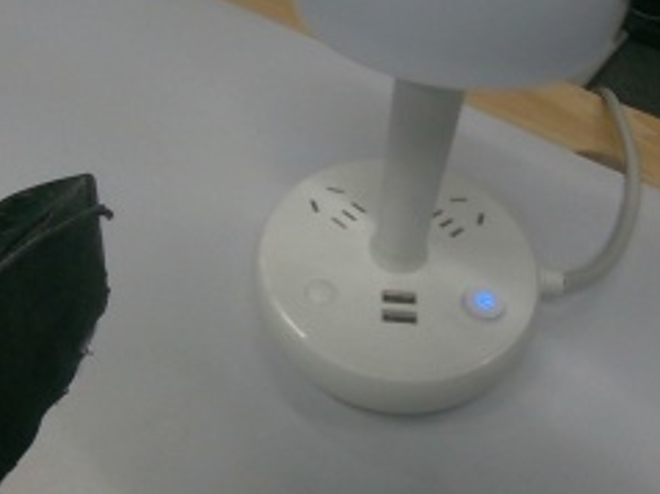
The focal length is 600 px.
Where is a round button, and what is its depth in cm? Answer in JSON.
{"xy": [481, 299], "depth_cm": 23.2}
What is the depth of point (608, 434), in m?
0.227
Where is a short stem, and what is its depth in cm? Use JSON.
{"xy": [426, 106], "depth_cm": 18.8}
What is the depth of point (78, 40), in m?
0.405
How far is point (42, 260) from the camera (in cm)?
7.1
